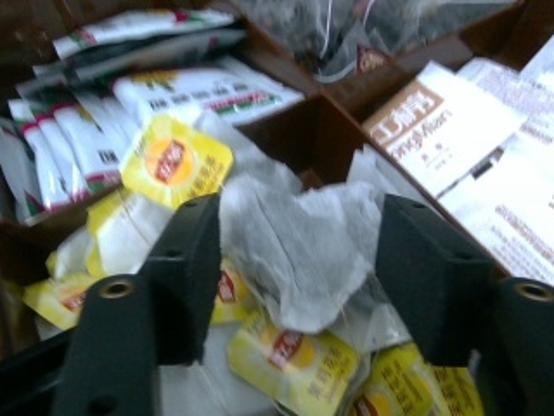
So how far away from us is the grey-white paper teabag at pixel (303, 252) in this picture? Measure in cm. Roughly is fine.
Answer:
From the lens, the grey-white paper teabag at pixel (303, 252) is about 10 centimetres away.
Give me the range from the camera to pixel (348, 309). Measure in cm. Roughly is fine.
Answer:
From the lens, pixel (348, 309) is about 11 centimetres away.
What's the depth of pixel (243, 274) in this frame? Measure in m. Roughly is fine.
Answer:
The range from the camera to pixel (243, 274) is 0.11 metres.
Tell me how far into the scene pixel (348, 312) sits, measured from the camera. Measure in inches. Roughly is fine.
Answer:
Pixel (348, 312) has a depth from the camera of 4 inches.
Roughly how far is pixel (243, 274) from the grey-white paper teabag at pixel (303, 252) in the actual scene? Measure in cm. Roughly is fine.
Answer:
A string stretched from pixel (243, 274) to the grey-white paper teabag at pixel (303, 252) would measure 2 centimetres.
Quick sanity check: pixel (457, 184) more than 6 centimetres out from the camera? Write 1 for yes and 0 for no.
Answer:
1
